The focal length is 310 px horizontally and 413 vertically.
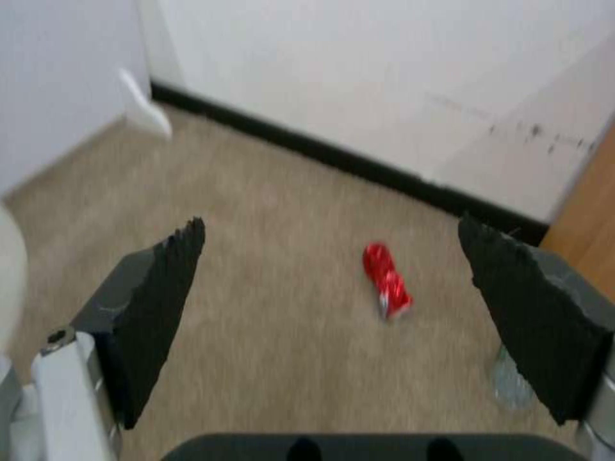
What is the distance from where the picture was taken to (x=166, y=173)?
0.743 m

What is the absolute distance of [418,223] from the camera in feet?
2.388

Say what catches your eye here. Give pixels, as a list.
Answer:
- small clear bottle [513,384]

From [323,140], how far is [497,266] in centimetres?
68.3

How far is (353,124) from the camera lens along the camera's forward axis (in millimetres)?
709

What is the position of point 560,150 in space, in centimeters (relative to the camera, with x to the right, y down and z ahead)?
(47.9, -11.4, 58.7)

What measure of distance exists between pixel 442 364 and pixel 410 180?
0.333 metres

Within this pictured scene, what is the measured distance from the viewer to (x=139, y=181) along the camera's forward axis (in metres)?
0.718

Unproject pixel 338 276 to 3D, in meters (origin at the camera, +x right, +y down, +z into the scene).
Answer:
(0.059, 0.068, 0.612)

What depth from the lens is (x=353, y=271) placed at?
2.044ft

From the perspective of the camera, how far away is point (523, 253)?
0.093m

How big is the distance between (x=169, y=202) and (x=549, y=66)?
2.493 feet

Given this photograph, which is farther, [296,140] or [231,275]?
[296,140]

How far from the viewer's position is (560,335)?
7.9 centimetres

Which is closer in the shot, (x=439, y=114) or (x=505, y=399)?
(x=505, y=399)

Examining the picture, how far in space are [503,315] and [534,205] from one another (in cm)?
69.0

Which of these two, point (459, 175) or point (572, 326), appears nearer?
point (572, 326)

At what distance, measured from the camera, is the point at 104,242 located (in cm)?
60.3
